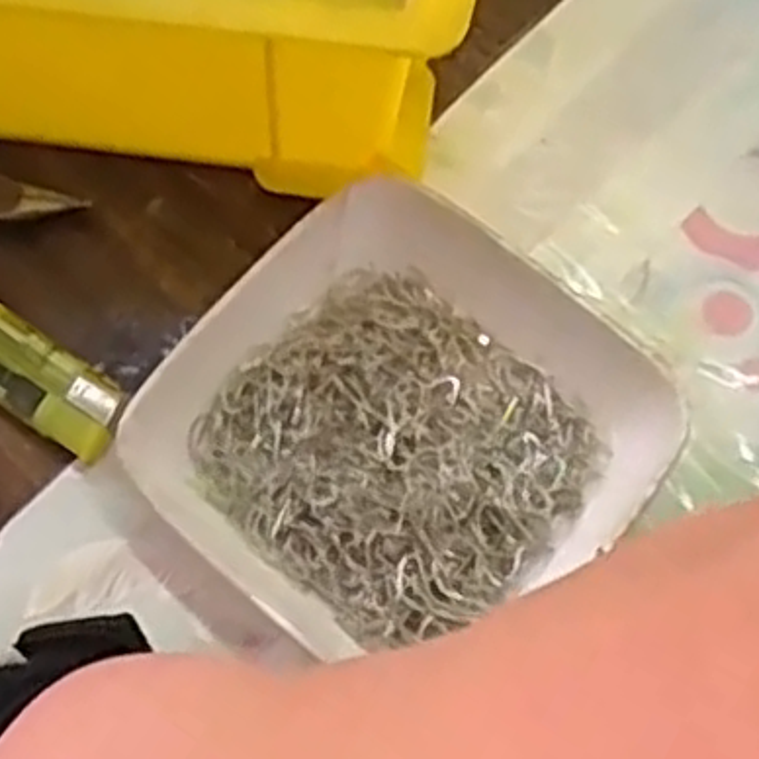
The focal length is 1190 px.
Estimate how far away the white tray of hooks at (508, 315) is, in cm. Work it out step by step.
Edges: (255, 263), (585, 565)
Physical size ≈ 10.0 cm
Size in the image = √((585 - 255)² + (565 - 263)²) = 447 px
Depth = focal length · physical size / size in the image = 1190 · 10.0 / 447 = 26.6 cm
